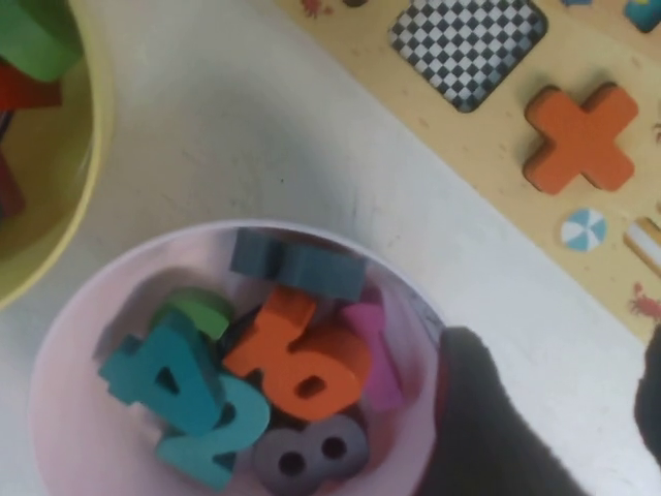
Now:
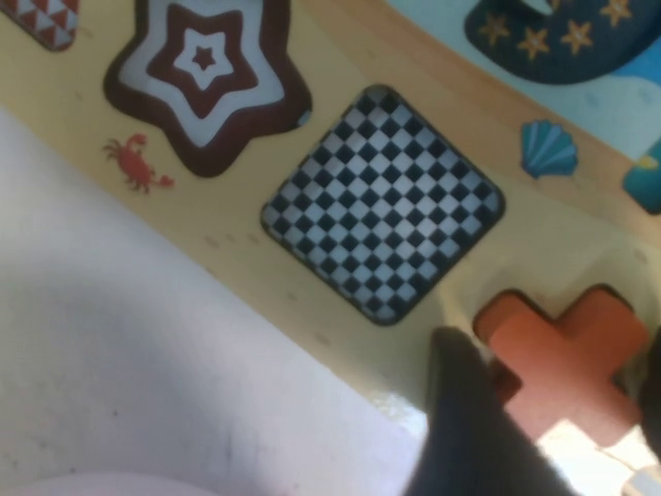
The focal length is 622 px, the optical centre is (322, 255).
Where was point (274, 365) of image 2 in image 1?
[387, 148]
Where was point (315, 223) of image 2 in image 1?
[420, 43]
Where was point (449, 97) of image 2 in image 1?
out of view
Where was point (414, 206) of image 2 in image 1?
[487, 30]
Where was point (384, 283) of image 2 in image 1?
[465, 86]
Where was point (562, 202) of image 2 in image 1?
[584, 24]
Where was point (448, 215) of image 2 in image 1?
[509, 36]
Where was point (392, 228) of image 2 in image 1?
[472, 46]
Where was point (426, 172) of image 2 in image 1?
[495, 5]
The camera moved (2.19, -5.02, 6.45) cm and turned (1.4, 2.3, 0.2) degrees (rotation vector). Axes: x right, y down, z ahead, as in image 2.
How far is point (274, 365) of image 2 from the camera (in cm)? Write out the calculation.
In image 1: (387, 148)
Lens distortion: small
With the camera's turn undone = (387, 148) rotated by (-1.4, -2.3, -0.2) degrees = (361, 164)
Disparity in y = 164 − 365 = -201 px
Pixels from centre = 164 − 255 = -91 px
Depth = (focal length × move down − pixels from centre × move ahead) / disparity = (622 × (-5.02) − (-91) × 6.45) / (-201) = (-3122.44 − (-586.95)) / (-201) = -2535.49 / (-201) = 12.6 cm
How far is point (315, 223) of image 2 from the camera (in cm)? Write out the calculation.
In image 1: (420, 43)
Lens distortion: small
With the camera's turn undone = (420, 43) rotated by (-1.4, -2.3, -0.2) degrees = (393, 61)
Disparity in y = 61 − 223 = -162 px
Pixels from centre = 61 − 255 = -194 px
Depth = (focal length × move down − pixels from centre × move ahead) / disparity = (622 × (-5.02) − (-194) × 6.45) / (-162) = (-3122.44 − (-1251.3)) / (-162) = -1871.14 / (-162) = 11.6 cm
